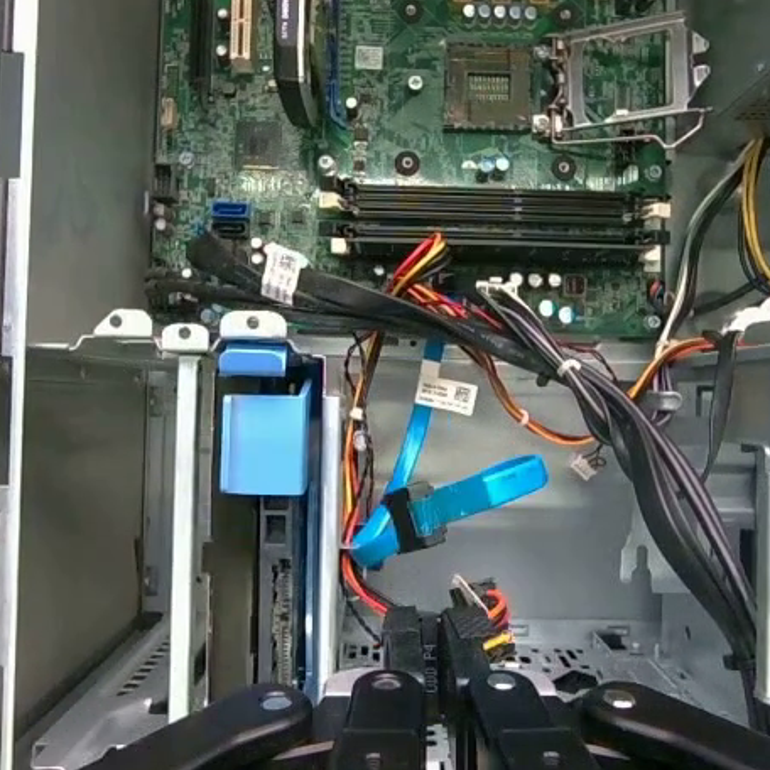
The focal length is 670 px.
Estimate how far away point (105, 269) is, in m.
0.254
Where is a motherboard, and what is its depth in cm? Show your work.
Pixel: (353, 112)
Endpoints: (157, 123), (666, 155)
Apparent size = √((666 - 157)² + (155 - 123)²) = 510 px
Actual size ≈ 24.4 cm
Distance = focal length · actual size / apparent size = 670 · 24.4 / 510 = 32.1 cm
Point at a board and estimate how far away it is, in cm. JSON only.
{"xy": [230, 146], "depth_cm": 31.8}
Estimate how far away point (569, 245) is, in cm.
29.0
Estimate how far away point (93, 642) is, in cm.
25.4
